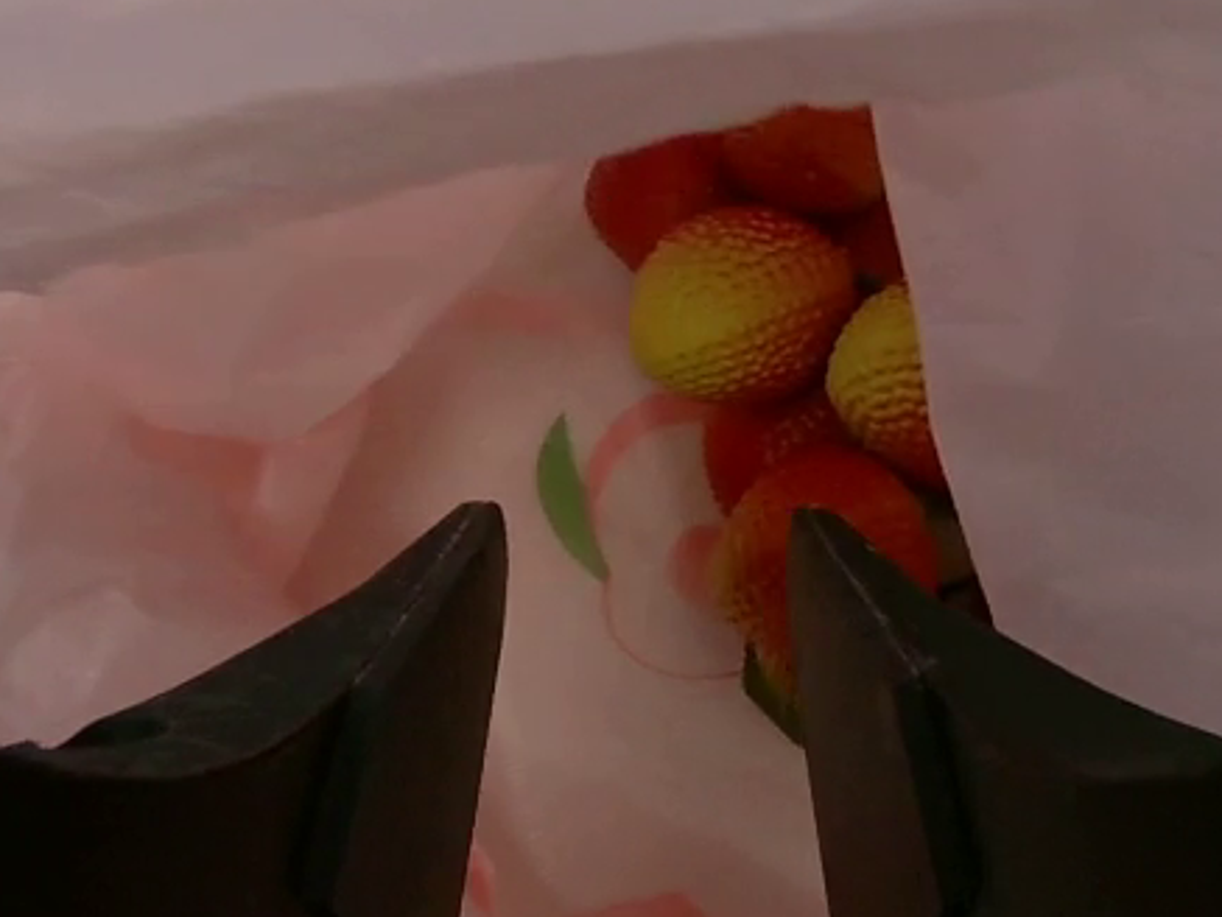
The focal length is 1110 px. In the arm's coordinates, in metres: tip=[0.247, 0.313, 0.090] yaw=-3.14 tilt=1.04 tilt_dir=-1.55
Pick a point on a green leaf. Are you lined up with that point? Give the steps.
Green leaf: pixel (555, 476)
Where the gripper would land if lowered straight down: (664, 548)
Error right in the image ≈ -0.023 m
Error up in the image ≈ 0.016 m
Image right, in the arm's axes = (cos(yaw), sin(yaw)) = (cos(-3.14), sin(-3.14)) = (-1.000, -0.002)
Image up, in the arm's axes = (-sin(yaw), cos(yaw)) = (0.002, -1.000)
Move = error right × image right + error up × image up = -0.023 × (-1.000, -0.002) + 0.016 × (0.002, -1.000) = (0.023, -0.016) m
Goal = tip + move = (0.247, 0.313) + (0.023, -0.016) = (0.270, 0.297) m
Distance to move = √(0.023² + (-0.016)²) = 0.028 m
Lined up (within 0.02 m)? 0.028 ≥ 0.02, so no
